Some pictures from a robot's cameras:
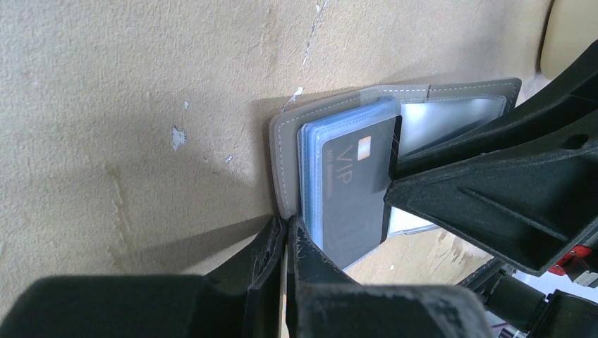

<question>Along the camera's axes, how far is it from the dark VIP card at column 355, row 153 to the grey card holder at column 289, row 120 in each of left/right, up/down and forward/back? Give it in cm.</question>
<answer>Left 3.2 cm / up 1.3 cm / back 1.8 cm</answer>
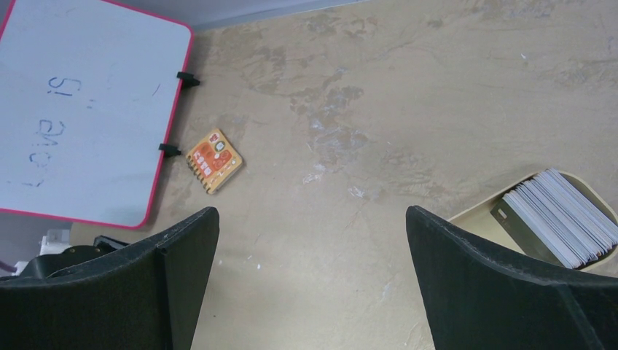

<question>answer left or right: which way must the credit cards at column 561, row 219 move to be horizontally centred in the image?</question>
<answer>Left</answer>
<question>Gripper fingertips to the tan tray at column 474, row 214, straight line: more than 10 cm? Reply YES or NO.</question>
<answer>YES</answer>
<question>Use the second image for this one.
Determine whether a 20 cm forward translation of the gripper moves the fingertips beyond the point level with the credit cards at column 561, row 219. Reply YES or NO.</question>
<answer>YES</answer>
